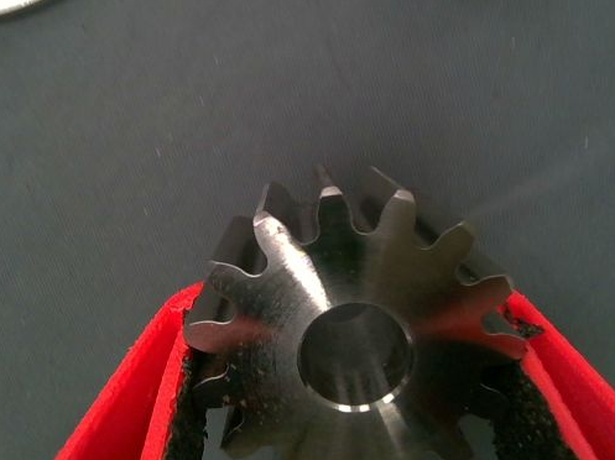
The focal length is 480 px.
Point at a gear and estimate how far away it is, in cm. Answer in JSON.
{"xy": [345, 357], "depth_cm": 7.4}
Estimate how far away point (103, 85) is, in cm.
14.6
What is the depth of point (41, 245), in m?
0.149
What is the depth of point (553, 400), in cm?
6.5
